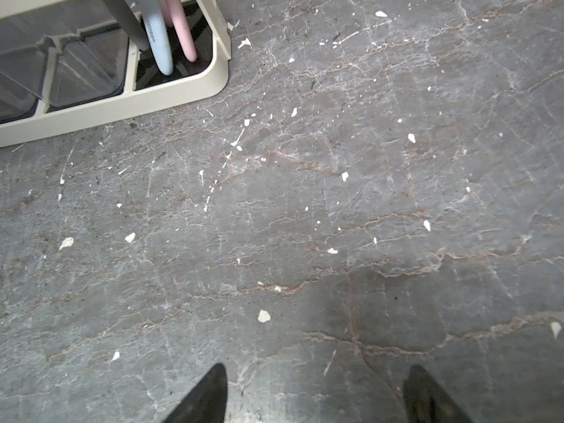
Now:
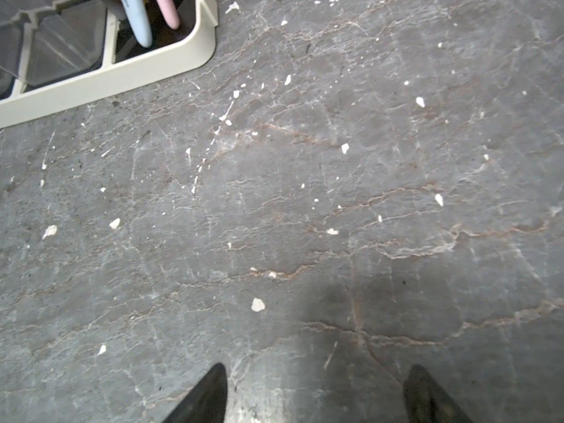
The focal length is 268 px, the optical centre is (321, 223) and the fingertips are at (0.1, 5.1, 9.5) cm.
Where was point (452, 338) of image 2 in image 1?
[437, 349]
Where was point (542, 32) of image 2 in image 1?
[516, 82]
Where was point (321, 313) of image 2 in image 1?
[321, 325]
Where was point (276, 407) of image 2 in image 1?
[280, 410]
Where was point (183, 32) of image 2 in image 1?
[200, 65]
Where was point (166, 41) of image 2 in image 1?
[184, 71]
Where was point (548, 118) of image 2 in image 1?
[520, 157]
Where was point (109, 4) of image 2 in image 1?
[131, 35]
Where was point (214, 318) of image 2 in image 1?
[223, 328]
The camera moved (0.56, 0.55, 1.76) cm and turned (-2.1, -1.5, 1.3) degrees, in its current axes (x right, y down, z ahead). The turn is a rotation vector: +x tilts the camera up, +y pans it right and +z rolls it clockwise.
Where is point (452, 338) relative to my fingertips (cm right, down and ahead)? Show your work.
Same point in image 1: (437, 349)
Lens distortion: small
Without the rotation = (437, 349) rotated by (2.1, 1.5, -1.3) degrees = (446, 336)
Disparity in x = 446 - 452 = -6 px, too small to triangulate
Depth ≈ 12.7 cm
Right of the camera ≈ 6.3 cm
Down from the camera ≈ 5.1 cm
From the fingertips = (right, down, depth) - fingertips = (6.3, 5.1, 12.7) - (0.1, 5.1, 9.5) = (6.2, 0.0, 3.2) cm
Between the fingers? no
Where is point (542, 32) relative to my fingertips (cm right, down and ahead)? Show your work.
Same point in image 1: (516, 82)
Lens distortion: small
Without the rotation = (516, 82) rotated by (2.1, 1.5, -1.3) degrees = (528, 62)
Disparity in y = 62 - 32 = 30 px
Pixels from centre = 62 - 223 = -161 px
Depth = (focal length * move down - pixels from centre * move ahead) / disparity = (268 * 0.55 - (-161) * 1.76) / 30 = (147.4 - (-283.36)) / 30 = 430.76 / 30 = 14.4 cm
Right of the camera ≈ 12.0 cm
Down from the camera ≈ -9.6 cm
From the fingertips = (right, down, depth) - fingertips = (12.0, -9.6, 14.4) - (0.1, 5.1, 9.5) = (11.9, -14.7, 4.9) cm
Between the fingers? no
